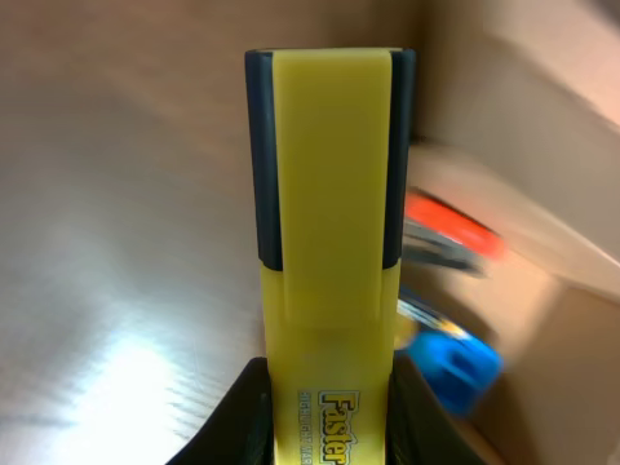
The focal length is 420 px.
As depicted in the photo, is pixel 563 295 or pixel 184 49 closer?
pixel 184 49

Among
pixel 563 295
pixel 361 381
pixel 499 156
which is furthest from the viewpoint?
pixel 563 295

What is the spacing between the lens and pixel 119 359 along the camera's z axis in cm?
25.5

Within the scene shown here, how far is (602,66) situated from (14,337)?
0.38 metres

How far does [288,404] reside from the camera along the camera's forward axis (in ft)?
0.26

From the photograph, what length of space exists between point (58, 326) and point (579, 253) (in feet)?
0.94

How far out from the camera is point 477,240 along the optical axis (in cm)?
26.1

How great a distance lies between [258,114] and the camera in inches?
2.46

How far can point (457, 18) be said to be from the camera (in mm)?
254

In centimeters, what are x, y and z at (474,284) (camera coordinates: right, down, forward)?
(11.6, 3.7, 29.1)

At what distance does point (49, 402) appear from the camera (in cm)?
25.2

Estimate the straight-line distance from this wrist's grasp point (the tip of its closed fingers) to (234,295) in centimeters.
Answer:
17.3

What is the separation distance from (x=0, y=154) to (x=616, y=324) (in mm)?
369

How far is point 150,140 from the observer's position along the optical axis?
0.771ft

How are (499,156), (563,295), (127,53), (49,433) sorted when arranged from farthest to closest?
1. (563,295)
2. (49,433)
3. (127,53)
4. (499,156)

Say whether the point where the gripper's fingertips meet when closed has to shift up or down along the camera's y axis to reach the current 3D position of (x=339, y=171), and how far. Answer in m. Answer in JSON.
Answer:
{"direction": "up", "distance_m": 0.043}

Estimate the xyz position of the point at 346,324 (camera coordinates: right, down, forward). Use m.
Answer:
(0.006, 0.016, 0.072)

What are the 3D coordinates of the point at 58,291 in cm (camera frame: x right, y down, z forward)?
(-14.3, 3.4, 24.1)

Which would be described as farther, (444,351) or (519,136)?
(444,351)

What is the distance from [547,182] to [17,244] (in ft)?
0.91

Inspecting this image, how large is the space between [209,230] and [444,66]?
175 mm

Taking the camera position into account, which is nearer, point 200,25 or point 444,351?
point 200,25

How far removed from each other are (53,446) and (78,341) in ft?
0.23

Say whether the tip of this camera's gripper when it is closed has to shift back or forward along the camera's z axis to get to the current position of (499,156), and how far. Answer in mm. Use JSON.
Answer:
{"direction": "forward", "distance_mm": 93}

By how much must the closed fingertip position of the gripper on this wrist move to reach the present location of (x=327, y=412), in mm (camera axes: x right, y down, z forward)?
(2, -1, -18)

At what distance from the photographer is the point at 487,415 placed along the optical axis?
0.31m

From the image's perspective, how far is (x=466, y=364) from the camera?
0.28 m
